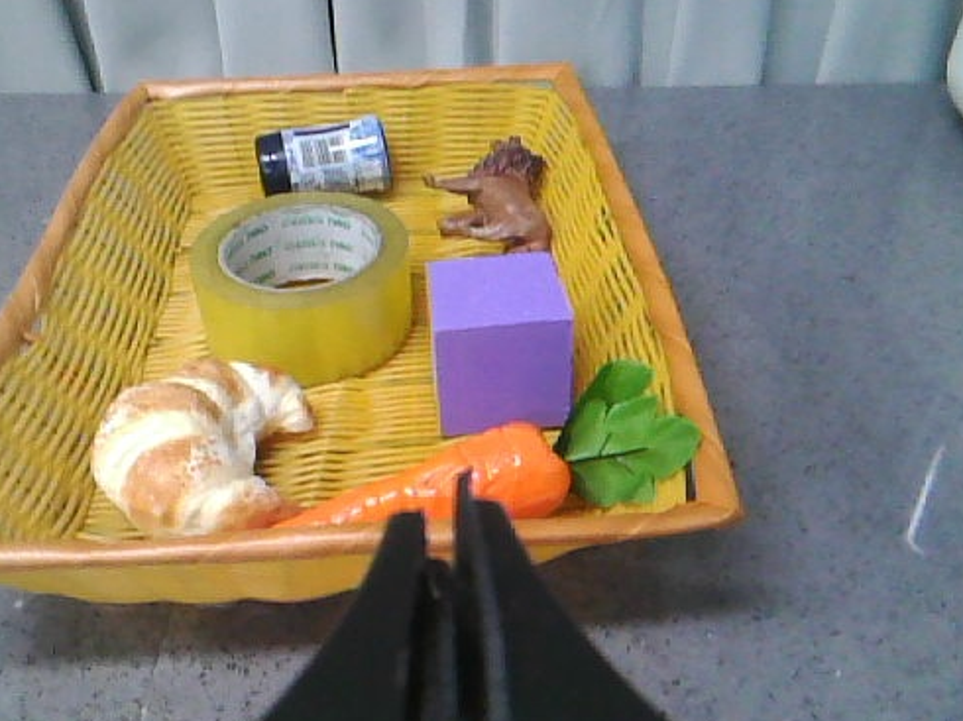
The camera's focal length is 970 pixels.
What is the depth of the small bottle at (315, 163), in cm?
58.4
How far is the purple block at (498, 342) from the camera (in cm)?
41.6
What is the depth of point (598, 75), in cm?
77.5
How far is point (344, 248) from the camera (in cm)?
52.8
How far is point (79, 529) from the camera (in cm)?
39.7
